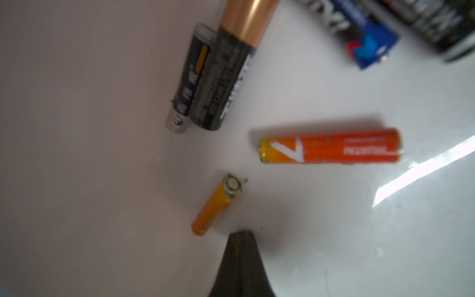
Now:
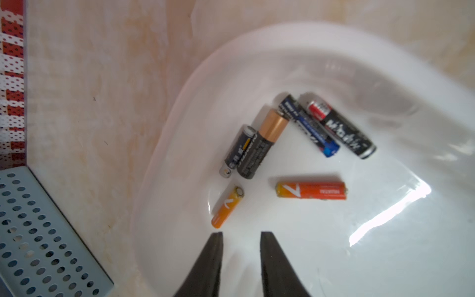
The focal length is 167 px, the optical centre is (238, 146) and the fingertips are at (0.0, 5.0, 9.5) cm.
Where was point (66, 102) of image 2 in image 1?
out of view
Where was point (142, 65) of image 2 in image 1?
out of view
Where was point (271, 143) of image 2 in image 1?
[248, 47]
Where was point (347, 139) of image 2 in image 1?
[427, 7]
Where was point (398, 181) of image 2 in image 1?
out of view
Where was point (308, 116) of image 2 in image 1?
out of view
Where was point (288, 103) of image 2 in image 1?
out of view
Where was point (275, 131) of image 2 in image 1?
[255, 17]
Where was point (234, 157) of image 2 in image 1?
[183, 91]
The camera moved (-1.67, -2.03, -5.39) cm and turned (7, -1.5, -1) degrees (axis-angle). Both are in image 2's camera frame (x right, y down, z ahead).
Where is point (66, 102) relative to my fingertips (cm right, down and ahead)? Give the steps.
In image 1: out of view, so can't triangulate
Depth by eye ≈ 20.4 cm
Right of the camera ≈ -21.2 cm
Down from the camera ≈ -5.0 cm
Offset = (right, down, depth) − fingertips = (-21.2, -5.0, 20.4) − (0.0, 5.0, 9.5) = (-21.2, -10.0, 10.9) cm
Between the fingers? no
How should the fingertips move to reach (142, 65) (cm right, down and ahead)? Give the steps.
In image 1: out of view, so can't triangulate
Depth by eye ≈ 14.6 cm
Right of the camera ≈ -8.4 cm
Down from the camera ≈ -6.6 cm
Offset = (right, down, depth) − fingertips = (-8.4, -6.6, 14.6) − (0.0, 5.0, 9.5) = (-8.4, -11.6, 5.1) cm
Between the fingers? no
